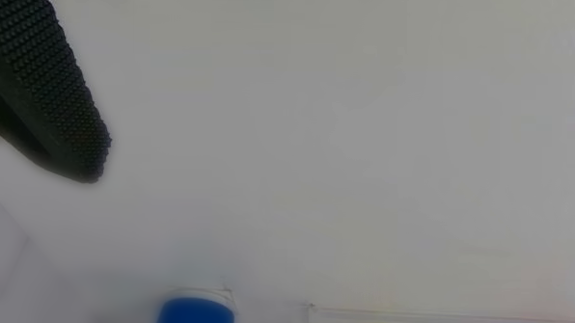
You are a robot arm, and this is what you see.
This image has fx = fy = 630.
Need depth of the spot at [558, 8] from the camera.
0.25m
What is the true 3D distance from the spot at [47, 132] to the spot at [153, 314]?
0.50m
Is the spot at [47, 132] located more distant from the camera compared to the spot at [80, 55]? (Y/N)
N
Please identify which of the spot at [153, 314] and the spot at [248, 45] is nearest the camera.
the spot at [248, 45]
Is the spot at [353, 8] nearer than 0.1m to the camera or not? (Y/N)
N
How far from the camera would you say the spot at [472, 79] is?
0.29m
